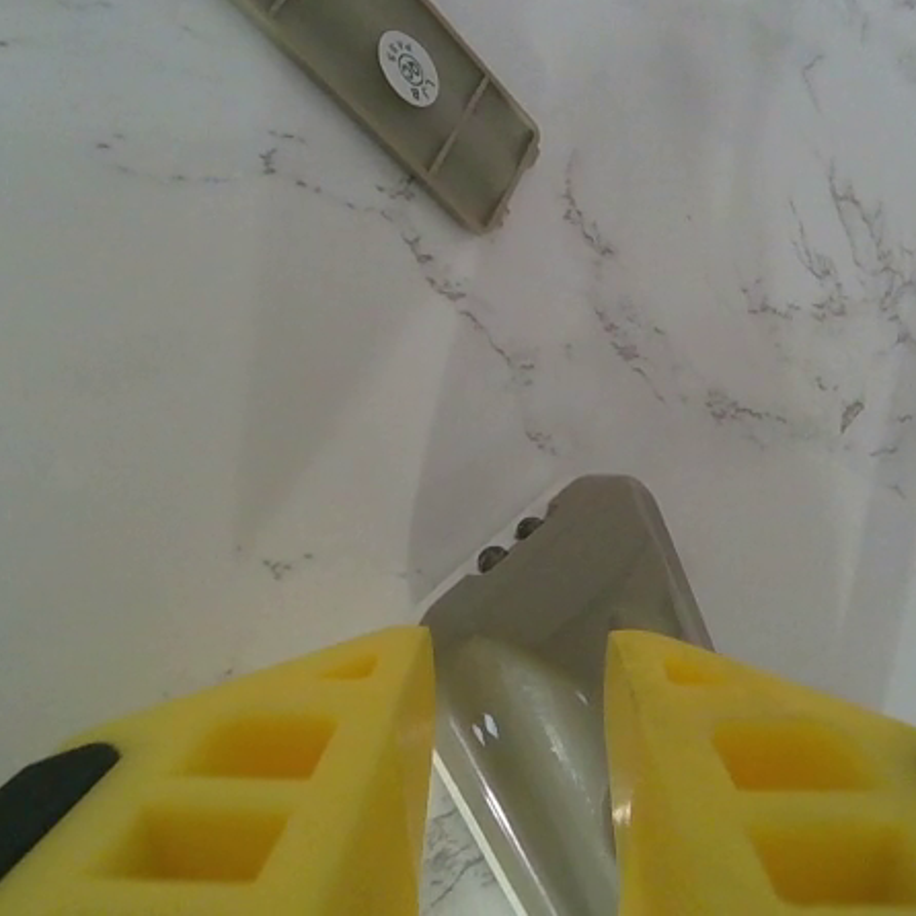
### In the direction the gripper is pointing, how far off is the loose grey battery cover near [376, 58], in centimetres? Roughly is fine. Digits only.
5

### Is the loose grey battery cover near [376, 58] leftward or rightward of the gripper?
left

